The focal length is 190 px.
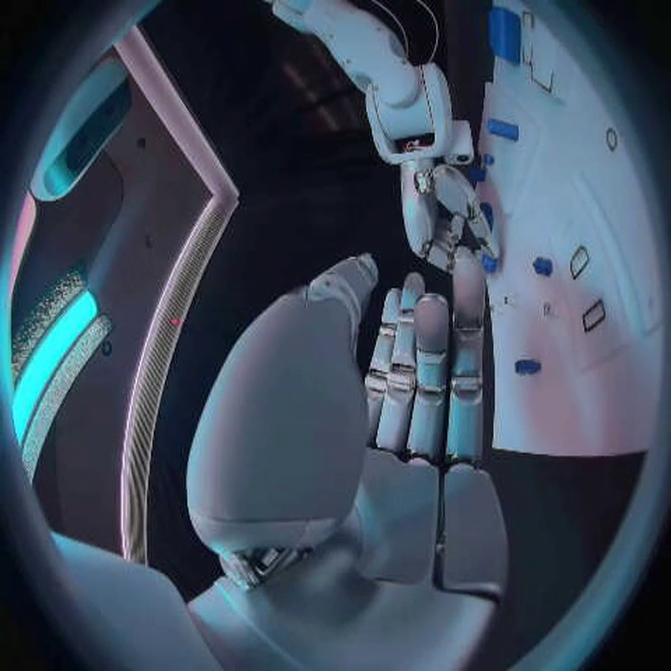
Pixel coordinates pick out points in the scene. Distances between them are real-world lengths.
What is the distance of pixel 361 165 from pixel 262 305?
991mm

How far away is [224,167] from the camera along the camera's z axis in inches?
38.90

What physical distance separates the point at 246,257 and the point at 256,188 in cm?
57.0

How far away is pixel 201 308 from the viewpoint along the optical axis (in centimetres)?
116.0

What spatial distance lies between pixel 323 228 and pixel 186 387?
1.26 meters

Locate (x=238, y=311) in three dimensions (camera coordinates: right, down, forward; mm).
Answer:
(-621, -126, 1085)

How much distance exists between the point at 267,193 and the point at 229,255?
1.554 ft

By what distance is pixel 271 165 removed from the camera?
3.859 ft

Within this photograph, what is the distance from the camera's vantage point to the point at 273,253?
1108 mm

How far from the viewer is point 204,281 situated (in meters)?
1.20

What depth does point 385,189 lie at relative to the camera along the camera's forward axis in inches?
40.09

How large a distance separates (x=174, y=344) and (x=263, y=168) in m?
1.24

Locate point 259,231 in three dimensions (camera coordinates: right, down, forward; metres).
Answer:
(-0.547, -0.584, 1.179)

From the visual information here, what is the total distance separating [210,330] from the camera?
1.11 meters

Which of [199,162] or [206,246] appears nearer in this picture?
[199,162]

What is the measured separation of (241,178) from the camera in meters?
1.19

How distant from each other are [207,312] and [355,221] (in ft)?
3.59

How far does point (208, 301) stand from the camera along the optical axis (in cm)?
115.6

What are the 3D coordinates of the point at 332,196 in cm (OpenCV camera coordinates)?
(-3.9, -71.9, 109.7)
